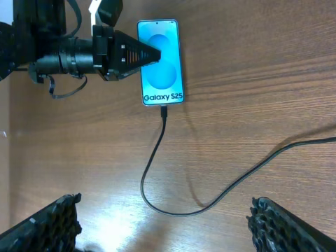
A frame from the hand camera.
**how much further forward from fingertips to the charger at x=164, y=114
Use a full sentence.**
Depth-wise, along the approach, the charger at x=164, y=114 lies in front of the fingers by 30.4 cm.

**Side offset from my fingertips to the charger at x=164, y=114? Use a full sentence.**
To line the gripper up with the charger at x=164, y=114, it needs to move 0.2 cm right.

